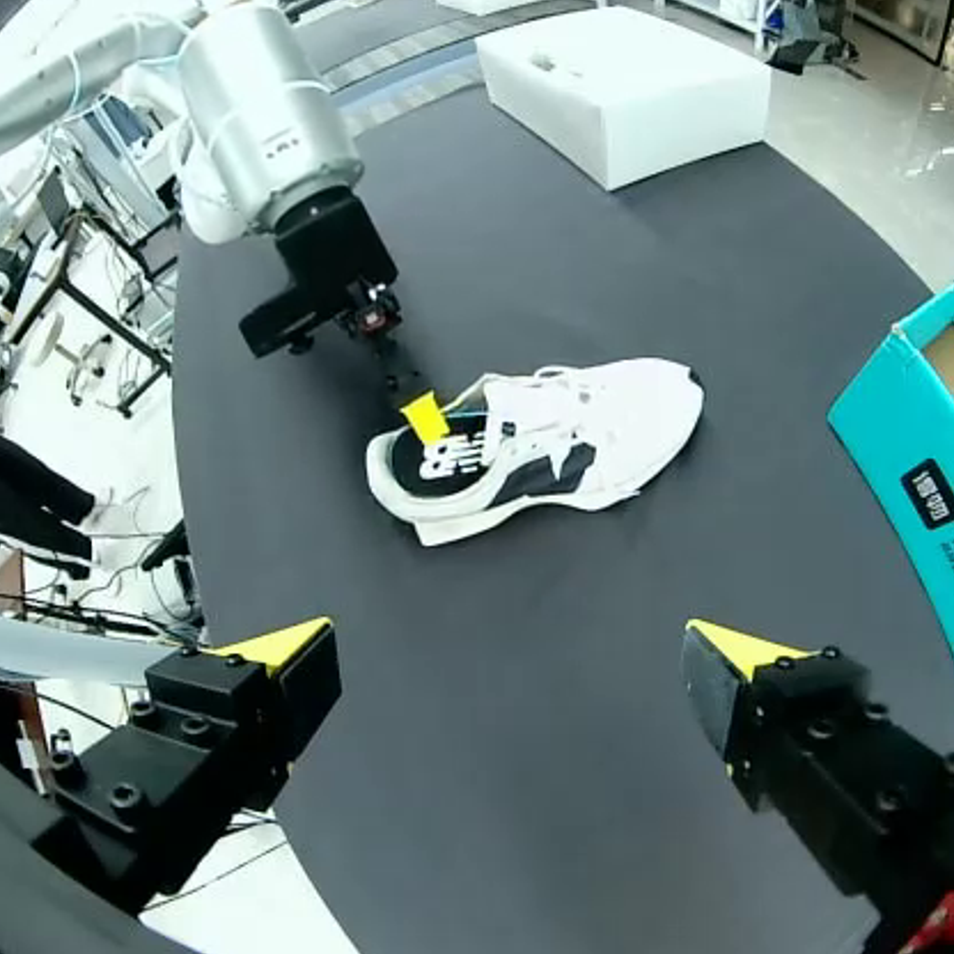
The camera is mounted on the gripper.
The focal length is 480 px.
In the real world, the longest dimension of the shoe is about twenty-eight centimetres.
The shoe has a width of eleven centimetres.
